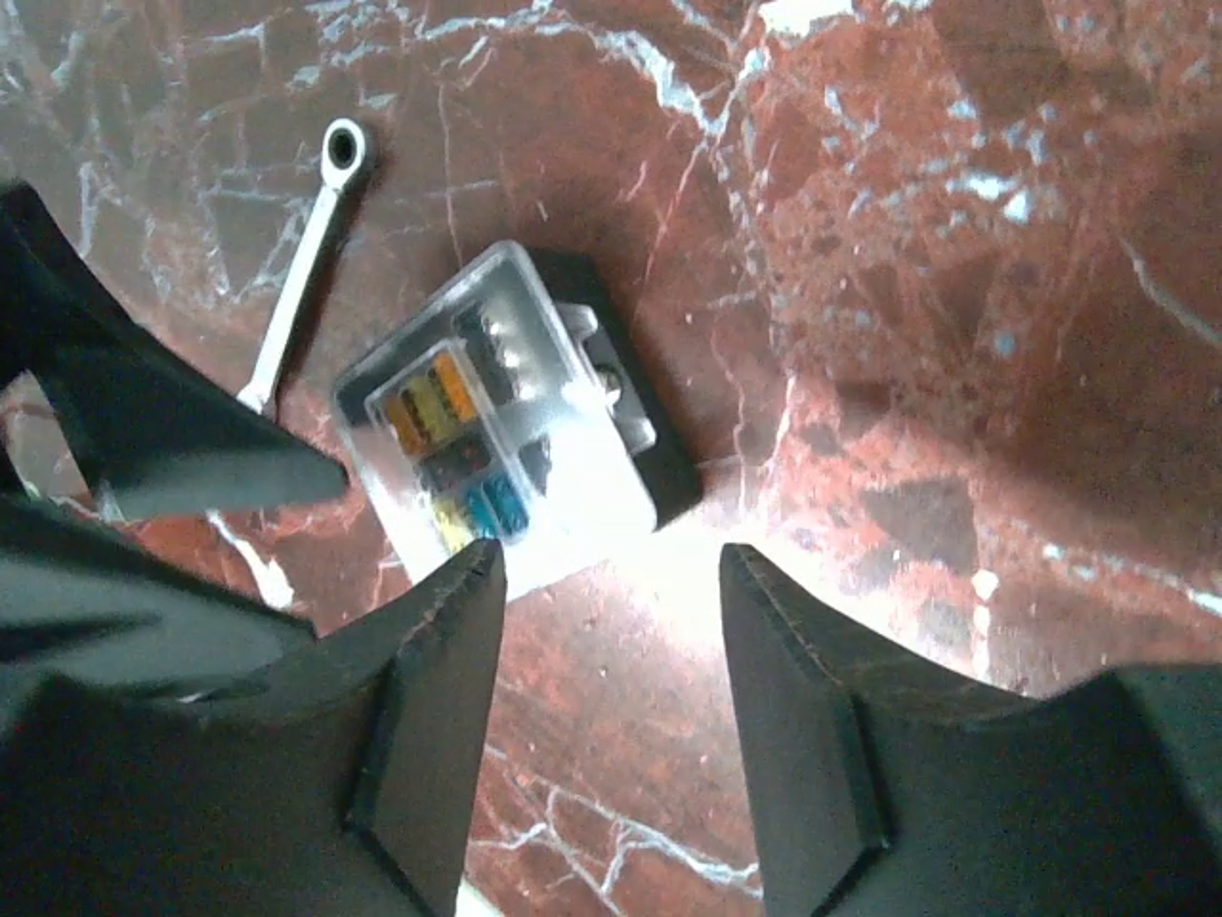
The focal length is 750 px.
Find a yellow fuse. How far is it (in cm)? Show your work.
Position in the image: (447, 371)
Edges: (439, 356), (469, 420)
Size in the image = sqrt((469 - 439)^2 + (420 - 356)^2) = 71 px
Real size: about 2.0 cm
Distance = focal length * real size / size in the image = 750 * 2.0 / 71 = 21.1 cm
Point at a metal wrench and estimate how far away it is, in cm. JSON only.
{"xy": [346, 144], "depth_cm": 25.1}
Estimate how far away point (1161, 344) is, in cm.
15.7
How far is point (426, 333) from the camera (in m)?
0.21
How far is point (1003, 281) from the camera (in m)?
0.17
